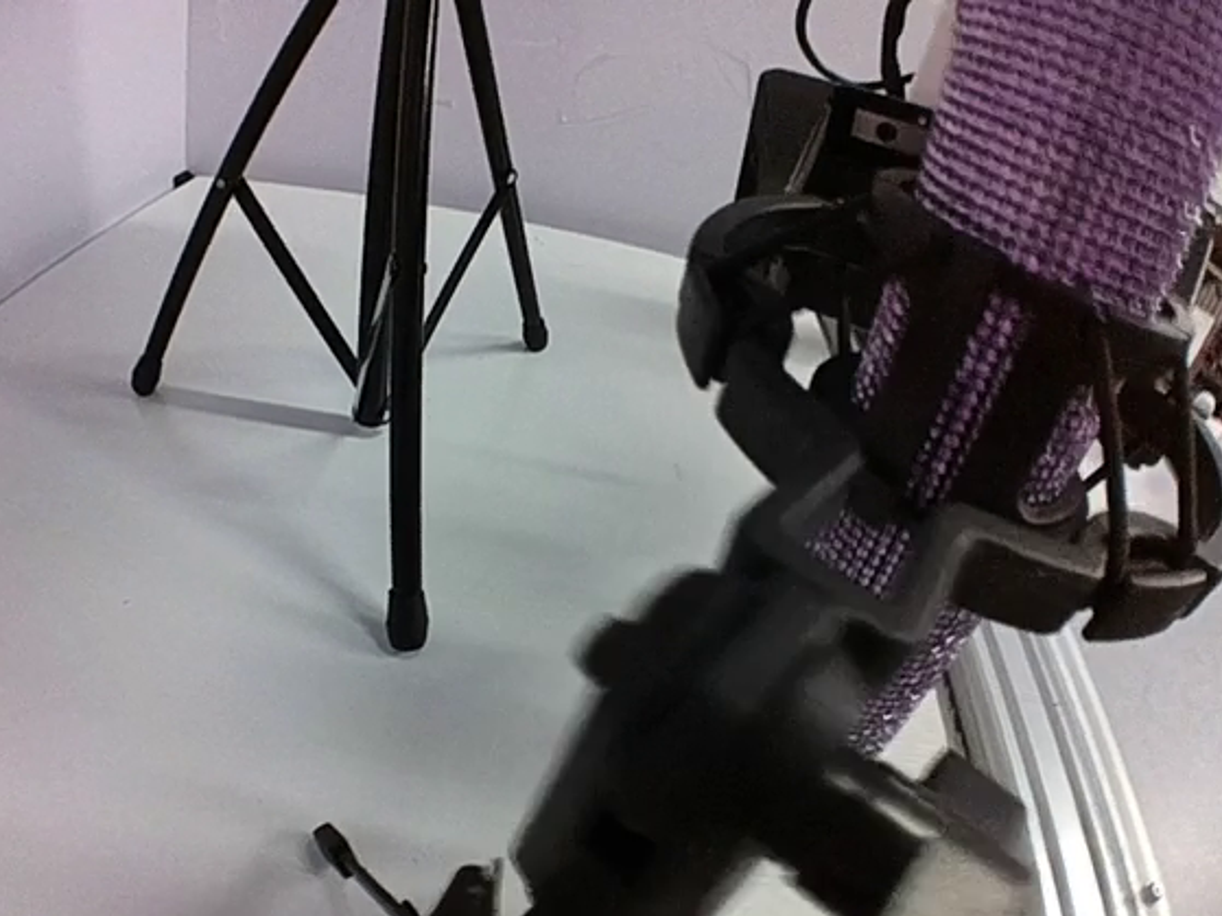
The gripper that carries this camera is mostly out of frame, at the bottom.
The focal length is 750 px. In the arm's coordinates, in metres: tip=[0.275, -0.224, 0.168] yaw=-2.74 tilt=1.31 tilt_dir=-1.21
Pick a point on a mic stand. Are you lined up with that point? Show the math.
Mic stand: pixel (394, 326)
Spot straight below the gripper: below the picture
Gap right in the picture ~ -0.064 m
Gap up in the picture ~ 0.229 m
Picture right, in the arm's axes = (cos(yaw), sin(yaw)) = (cos(-2.74), sin(-2.74)) = (-0.920, -0.391)
Picture up, in the arm's axes = (-sin(yaw), cos(yaw)) = (0.391, -0.920)
Move = gap right * picture right + gap up * picture up = -0.064 * (-0.920, -0.391) + 0.229 * (0.391, -0.920) = (0.148, -0.186) m
Target = tip + move = (0.275, -0.224) + (0.148, -0.186) = (0.423, -0.410) m
Length of the move = sqrt(0.148**2 + (-0.186)**2) = 0.238 m
Lined up (within 0.02 m)? 0.238 >= 0.02, so no
